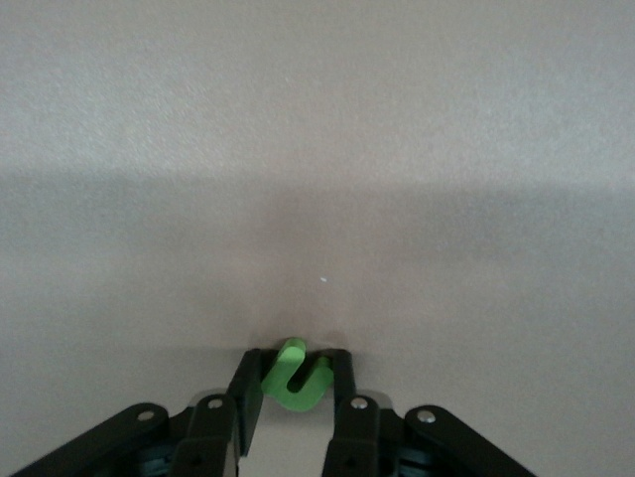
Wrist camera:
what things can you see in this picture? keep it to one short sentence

a black gripper, a green curved piece and a plain greyish surface with a tiny pale speck on it.

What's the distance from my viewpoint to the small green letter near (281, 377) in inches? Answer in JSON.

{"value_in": 5.9}

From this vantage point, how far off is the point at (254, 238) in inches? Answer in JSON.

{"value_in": 5.9}

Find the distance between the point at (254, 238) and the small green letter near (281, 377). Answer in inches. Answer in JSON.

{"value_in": 2.2}

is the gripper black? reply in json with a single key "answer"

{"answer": "yes"}

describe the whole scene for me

a black two-fingered gripper reaches in from the bottom of the view, with a bright green, curvy letter-like piece between its fingertips. behind it is a plain greyish surface with soft bands of light and shadow. apart from a tiny pale speck, the rest of the surface looks empty.

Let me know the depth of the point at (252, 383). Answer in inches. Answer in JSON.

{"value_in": 5.4}

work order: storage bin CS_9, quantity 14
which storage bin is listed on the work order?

bin CS_9

